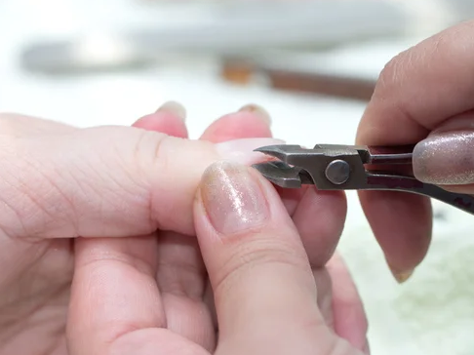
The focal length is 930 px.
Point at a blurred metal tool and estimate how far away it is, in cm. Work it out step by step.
Location: (225, 34)
Edges: (20, 60), (404, 14)
Size in the image = sqrt((404 - 20)^2 + (60 - 14)^2) = 387 px
Real size: about 13.0 cm
Distance = focal length * real size / size in the image = 930 * 13.0 / 387 = 31.2 cm
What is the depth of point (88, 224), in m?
0.13
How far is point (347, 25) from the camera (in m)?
0.33
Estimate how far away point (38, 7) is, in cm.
36.3
